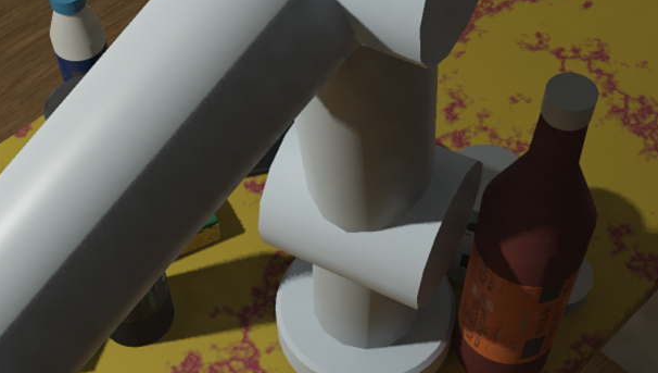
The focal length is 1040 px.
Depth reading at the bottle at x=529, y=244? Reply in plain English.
Roughly 66.5 centimetres.
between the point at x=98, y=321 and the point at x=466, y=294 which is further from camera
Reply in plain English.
Probably the point at x=466, y=294.
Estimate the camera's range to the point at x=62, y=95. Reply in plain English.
Close to 85.4 centimetres.
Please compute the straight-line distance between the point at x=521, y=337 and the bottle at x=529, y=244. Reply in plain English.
About 11.4 centimetres apart.
